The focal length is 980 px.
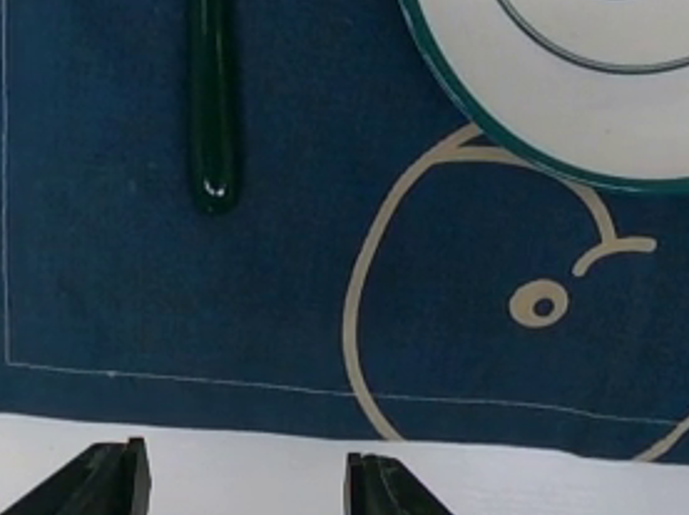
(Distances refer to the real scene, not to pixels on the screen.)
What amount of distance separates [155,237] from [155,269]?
0.011 m

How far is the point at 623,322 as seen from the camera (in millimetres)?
345

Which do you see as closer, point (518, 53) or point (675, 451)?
point (518, 53)

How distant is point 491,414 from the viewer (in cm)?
35.2

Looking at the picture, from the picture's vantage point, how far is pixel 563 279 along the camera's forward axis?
33.7 cm

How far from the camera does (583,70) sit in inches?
12.18

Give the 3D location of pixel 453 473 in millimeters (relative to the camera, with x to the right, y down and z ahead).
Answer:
(41, 81, 362)

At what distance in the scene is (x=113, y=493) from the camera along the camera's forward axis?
0.440ft

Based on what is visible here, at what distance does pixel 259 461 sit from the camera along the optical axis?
349mm

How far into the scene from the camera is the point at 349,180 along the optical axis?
0.314m

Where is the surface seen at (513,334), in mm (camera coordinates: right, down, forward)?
(58, 27, 342)

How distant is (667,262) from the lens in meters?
0.340

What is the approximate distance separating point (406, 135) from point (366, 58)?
1.06 inches

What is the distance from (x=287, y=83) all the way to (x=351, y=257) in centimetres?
6.0

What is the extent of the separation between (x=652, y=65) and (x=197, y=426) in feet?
0.617

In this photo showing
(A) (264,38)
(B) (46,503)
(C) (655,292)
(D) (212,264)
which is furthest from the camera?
(C) (655,292)

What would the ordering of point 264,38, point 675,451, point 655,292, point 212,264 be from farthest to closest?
point 675,451
point 655,292
point 212,264
point 264,38

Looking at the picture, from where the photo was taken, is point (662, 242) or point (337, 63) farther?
point (662, 242)

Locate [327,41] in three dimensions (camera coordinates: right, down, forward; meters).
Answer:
(-0.006, -0.063, 0.298)

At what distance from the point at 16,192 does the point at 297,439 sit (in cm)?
12.9

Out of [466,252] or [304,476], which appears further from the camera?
[304,476]

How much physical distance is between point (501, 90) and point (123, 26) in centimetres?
11.3

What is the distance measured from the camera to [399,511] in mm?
113
